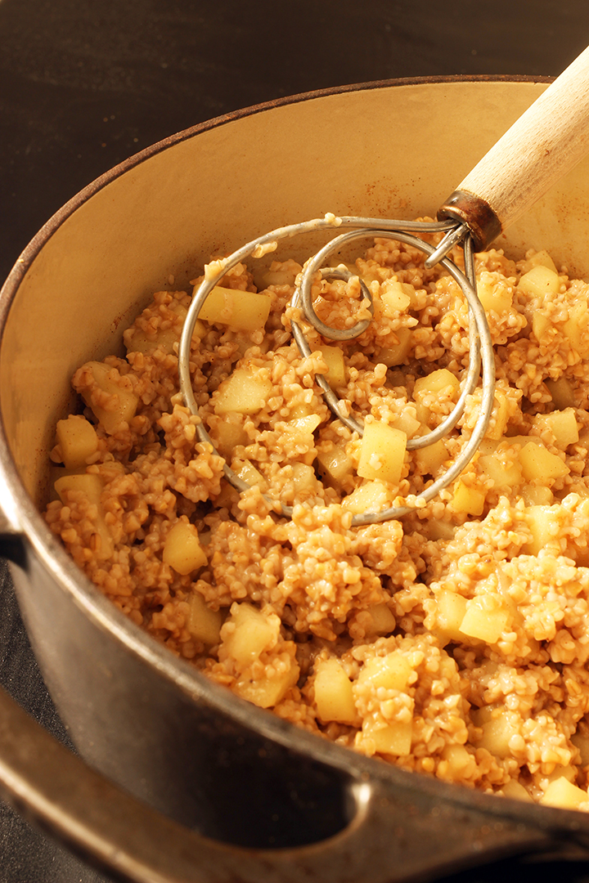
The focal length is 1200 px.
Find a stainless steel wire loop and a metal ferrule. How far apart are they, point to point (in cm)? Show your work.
Stainless steel wire loop: pixel (332, 333), depth ≈ 31.0 cm
Metal ferrule: pixel (473, 217), depth ≈ 29.9 cm
Offset in the image plane ≈ 4.5 cm
Depth offset = 31.0 - 29.9 = 1.1 cm
Distance = √(offset in the image plane² + depth offset²) = √(4.5² + 1.1²) = 4.6 cm
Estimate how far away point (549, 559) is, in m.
0.282
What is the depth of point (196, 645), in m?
0.281
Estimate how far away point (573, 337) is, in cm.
32.1
